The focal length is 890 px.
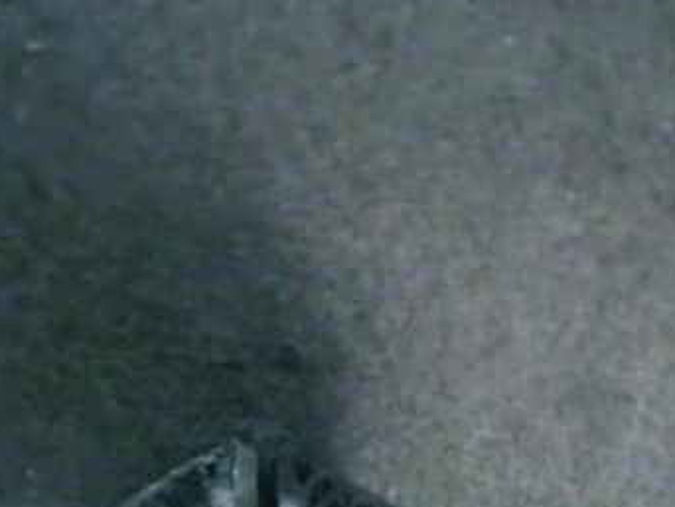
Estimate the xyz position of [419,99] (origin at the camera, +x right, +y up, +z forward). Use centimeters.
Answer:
(1.2, 2.2, 13.2)

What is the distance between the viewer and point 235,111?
13.0 cm

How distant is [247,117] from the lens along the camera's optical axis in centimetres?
13.1

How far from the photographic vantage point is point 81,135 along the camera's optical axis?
5.10 inches

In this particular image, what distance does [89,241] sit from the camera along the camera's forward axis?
5.15 inches

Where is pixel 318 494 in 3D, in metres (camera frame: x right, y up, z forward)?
(-0.002, -0.032, 0.115)

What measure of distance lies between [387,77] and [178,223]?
0.121 ft

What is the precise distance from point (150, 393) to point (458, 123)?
6.1 cm

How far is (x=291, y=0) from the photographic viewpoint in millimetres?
130

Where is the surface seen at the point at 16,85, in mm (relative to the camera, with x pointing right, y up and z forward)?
(-45, 24, 128)

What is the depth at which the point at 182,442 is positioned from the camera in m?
0.134

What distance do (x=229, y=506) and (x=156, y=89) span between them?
2.35 inches

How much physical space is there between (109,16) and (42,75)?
1.3 centimetres

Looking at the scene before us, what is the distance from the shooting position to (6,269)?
5.13 inches

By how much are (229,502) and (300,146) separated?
5.2cm

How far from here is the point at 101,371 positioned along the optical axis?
133 millimetres

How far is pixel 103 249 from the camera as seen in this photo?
0.131m
